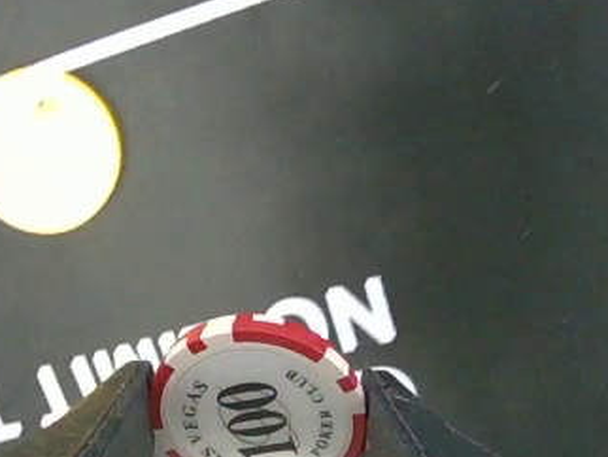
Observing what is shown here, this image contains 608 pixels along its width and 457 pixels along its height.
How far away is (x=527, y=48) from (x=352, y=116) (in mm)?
53

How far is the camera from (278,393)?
131 mm

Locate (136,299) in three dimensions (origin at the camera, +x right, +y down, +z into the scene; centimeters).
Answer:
(-5.6, 2.4, 24.5)

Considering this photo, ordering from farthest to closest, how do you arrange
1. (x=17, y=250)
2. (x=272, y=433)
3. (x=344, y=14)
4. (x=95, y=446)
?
(x=17, y=250) → (x=344, y=14) → (x=272, y=433) → (x=95, y=446)

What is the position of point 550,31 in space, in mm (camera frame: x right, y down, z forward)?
(70, -56, 219)

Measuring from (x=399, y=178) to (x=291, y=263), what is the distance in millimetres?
43

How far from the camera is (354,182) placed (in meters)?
0.232

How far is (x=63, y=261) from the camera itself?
24.4 cm

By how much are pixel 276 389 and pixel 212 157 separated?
116mm

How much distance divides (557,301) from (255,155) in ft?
0.346

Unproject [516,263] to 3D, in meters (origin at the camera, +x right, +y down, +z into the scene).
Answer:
(0.066, 0.011, 0.235)

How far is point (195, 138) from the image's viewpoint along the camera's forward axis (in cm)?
23.2

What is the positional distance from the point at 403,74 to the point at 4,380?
0.559ft

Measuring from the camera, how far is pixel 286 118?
8.99 inches

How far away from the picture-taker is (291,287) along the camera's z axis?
0.241m

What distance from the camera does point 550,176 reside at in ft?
0.750

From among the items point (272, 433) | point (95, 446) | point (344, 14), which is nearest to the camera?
point (95, 446)

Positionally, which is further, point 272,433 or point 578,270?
point 578,270

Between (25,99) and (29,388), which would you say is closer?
(25,99)

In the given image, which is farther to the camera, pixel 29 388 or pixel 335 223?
pixel 29 388

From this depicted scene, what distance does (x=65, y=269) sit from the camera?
24.4 centimetres

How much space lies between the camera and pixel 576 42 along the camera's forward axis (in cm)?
21.9

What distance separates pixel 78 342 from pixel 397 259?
112 millimetres
